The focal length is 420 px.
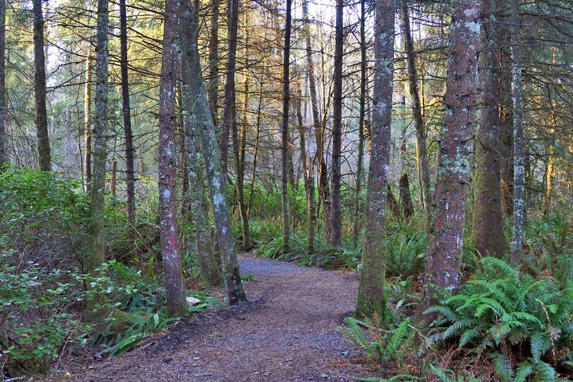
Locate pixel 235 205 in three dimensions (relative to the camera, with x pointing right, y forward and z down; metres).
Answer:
(-2.04, 16.66, 0.59)

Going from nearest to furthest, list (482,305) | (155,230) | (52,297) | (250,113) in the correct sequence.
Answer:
(482,305), (52,297), (155,230), (250,113)

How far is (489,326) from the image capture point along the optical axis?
168 inches

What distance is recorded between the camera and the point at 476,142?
27.7ft

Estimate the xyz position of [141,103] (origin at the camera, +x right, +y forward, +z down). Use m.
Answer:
(-6.61, 19.20, -4.01)

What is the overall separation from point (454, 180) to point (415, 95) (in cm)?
678

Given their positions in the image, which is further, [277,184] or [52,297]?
[277,184]

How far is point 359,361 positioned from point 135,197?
9.34 meters

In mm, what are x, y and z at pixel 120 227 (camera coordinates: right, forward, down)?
(-3606, 9141, 784)

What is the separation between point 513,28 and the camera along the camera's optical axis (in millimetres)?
8562

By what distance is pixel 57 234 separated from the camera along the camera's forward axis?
7180mm

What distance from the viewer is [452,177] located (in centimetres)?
439

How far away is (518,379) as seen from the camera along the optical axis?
11.6 feet

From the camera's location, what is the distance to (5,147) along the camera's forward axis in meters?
12.0

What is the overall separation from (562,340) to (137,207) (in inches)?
447

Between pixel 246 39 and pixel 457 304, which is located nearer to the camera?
pixel 457 304

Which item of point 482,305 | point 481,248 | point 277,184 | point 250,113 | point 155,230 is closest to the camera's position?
point 482,305

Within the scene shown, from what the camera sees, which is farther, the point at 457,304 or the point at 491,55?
the point at 491,55

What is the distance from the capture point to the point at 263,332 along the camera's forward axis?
5.71 meters

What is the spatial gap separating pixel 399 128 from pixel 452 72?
950 inches

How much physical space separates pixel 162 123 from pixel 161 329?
113 inches

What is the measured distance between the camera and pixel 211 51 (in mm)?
11141

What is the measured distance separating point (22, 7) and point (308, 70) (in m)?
9.61
